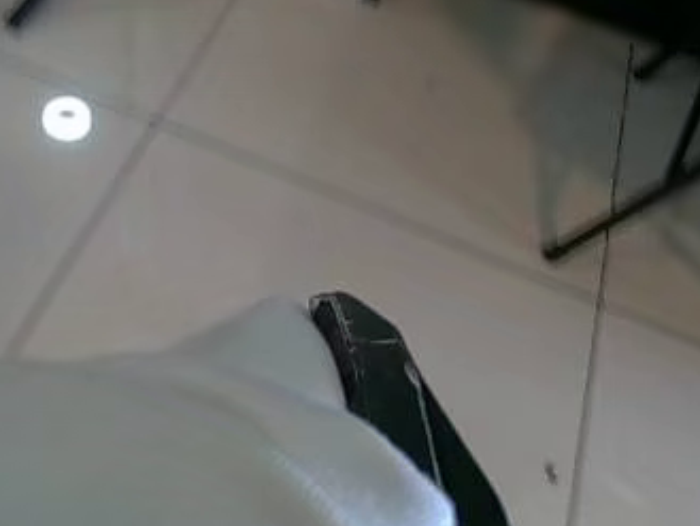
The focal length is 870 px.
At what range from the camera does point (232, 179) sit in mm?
1007

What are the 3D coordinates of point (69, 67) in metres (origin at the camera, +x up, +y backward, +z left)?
(0.243, -1.028, 0.351)

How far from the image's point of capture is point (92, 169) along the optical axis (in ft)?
3.164

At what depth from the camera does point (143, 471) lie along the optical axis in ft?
0.266

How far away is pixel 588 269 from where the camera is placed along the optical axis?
1073 mm

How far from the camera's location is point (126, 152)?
98.8cm

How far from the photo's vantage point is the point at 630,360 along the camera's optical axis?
1.018 meters

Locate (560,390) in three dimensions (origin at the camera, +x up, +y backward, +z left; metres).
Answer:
(-0.139, -0.976, -0.226)

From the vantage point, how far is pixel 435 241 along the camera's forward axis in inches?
40.70

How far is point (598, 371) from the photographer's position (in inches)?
39.37

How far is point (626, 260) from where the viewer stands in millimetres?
1092

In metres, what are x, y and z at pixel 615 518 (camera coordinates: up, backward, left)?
(-0.257, -0.915, -0.265)
